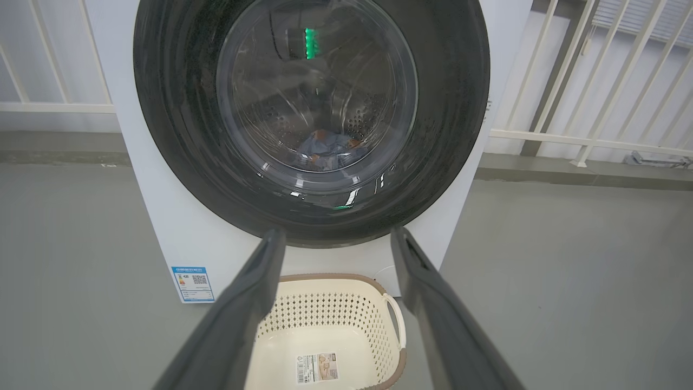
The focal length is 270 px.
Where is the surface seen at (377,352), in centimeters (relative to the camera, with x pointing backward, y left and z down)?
(-48.1, -5.8, 29.9)

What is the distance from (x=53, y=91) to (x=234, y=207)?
1.080 m

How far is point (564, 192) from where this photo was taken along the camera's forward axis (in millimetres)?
1176

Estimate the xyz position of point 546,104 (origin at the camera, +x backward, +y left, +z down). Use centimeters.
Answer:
(-117.8, -92.4, -39.5)

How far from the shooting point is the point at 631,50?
41.76 inches

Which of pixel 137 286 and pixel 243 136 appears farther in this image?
pixel 137 286

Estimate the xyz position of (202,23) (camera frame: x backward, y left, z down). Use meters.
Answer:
(-0.292, 0.163, -0.191)

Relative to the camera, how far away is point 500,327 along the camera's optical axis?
562 millimetres

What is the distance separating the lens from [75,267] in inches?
23.12

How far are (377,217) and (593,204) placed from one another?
1213 mm

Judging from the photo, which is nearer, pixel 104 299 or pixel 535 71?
pixel 104 299

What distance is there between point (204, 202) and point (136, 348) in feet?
1.107

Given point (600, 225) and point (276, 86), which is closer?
point (276, 86)

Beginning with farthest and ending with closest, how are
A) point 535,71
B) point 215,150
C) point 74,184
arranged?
1. point 535,71
2. point 74,184
3. point 215,150

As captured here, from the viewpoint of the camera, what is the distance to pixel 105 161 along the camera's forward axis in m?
0.950

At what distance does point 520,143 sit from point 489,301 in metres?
1.002

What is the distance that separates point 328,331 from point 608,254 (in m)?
0.928

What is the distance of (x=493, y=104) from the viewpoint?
40.5 centimetres

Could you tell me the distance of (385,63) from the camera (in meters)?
0.363

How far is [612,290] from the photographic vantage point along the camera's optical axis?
26.54 inches

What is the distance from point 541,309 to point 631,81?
1.262m

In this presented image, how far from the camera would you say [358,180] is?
450 millimetres

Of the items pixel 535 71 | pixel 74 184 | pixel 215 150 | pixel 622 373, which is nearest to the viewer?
pixel 215 150
